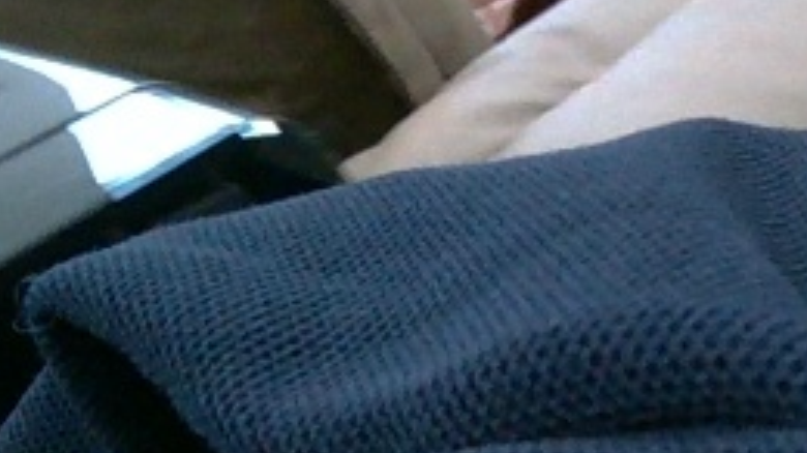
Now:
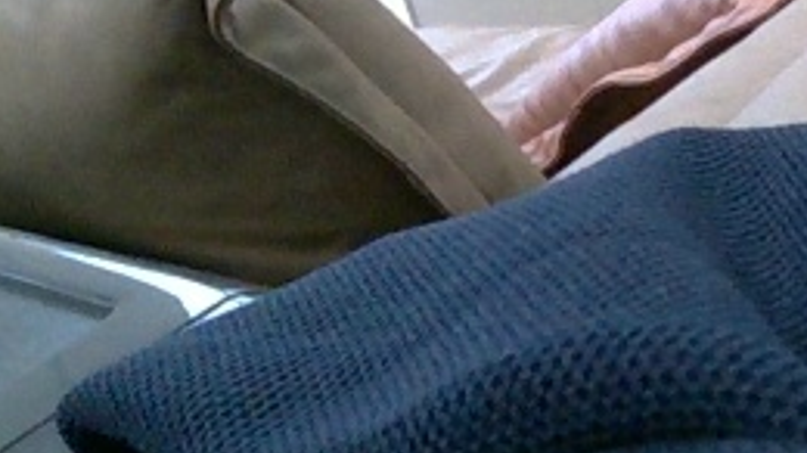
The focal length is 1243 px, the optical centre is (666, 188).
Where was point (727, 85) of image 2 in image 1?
out of view
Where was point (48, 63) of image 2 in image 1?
out of view
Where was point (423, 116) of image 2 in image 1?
out of view
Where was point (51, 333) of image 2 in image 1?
out of view
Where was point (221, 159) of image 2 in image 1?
out of view
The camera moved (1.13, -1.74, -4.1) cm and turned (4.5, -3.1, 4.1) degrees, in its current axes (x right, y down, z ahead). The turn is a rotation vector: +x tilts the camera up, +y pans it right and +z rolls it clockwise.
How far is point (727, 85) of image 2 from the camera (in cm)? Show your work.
Same point in image 1: out of view, so can't triangulate
Estimated depth ≈ 70.6 cm
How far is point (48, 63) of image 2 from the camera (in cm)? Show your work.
Same point in image 1: out of view, so can't triangulate
Estimated depth ≈ 62.6 cm
